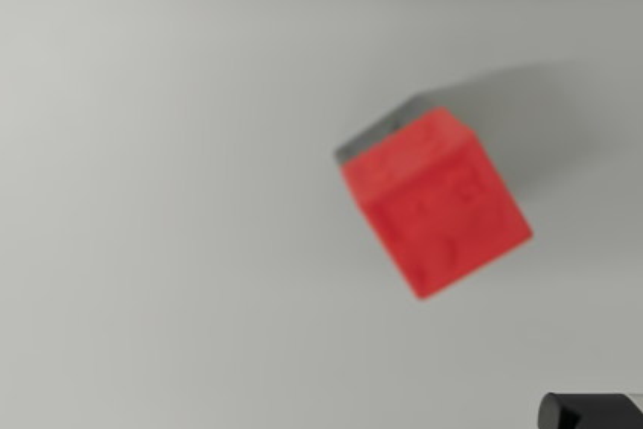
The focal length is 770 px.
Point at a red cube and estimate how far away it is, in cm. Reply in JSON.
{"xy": [440, 207], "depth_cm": 31.8}
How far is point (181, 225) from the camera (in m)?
0.43
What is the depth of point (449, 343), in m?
0.45
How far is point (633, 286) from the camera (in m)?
0.44
